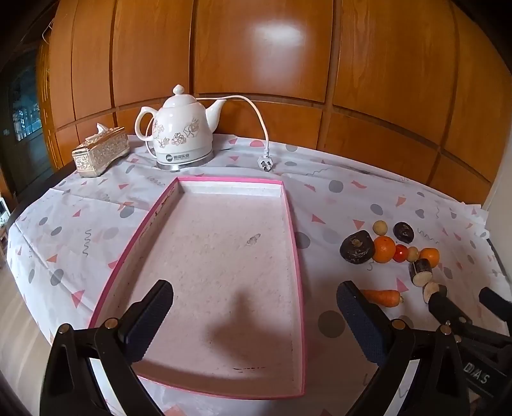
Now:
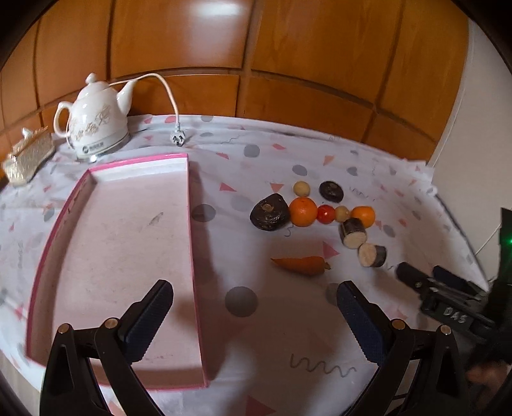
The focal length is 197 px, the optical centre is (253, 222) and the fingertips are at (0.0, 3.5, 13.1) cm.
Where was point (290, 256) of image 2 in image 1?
[371, 288]
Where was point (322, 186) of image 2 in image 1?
[396, 226]
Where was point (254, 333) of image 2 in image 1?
[339, 352]
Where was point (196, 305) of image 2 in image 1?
[302, 324]
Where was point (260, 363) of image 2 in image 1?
[339, 379]
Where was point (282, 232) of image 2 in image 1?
[365, 266]
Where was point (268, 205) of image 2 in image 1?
[357, 240]
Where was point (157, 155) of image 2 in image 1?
[250, 178]
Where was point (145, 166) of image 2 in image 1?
[237, 186]
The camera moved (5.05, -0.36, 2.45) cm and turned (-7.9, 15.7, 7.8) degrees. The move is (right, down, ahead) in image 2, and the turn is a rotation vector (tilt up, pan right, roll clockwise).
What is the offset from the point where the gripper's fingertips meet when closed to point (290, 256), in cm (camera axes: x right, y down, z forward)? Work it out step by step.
Match in image 1: (371, 288)
Lens distortion: too large to triangulate
Depth by eye ~ 21.7 cm
Right of the camera = (x - centre x) * depth / focal length = (290 - 253) * 21.7 / 197 = 4.1 cm
Down from the camera = (y - centre y) * depth / focal length = (256 - 222) * 21.7 / 197 = 3.7 cm
From the fingertips = (right, down, depth) - fingertips = (4.1, 3.7, 21.7) - (0.0, 3.5, 13.1) = (4.1, 0.2, 8.6) cm
Between the fingers? no
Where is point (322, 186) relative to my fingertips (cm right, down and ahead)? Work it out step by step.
Match in image 1: (396, 226)
Lens distortion: too large to triangulate
Depth by eye ~ 31.2 cm
Right of the camera ~ 11.4 cm
Down from the camera ~ -6.1 cm
From the fingertips = (right, down, depth) - fingertips = (11.4, -6.1, 31.2) - (0.0, 3.5, 13.1) = (11.4, -9.6, 18.1) cm
Between the fingers? no
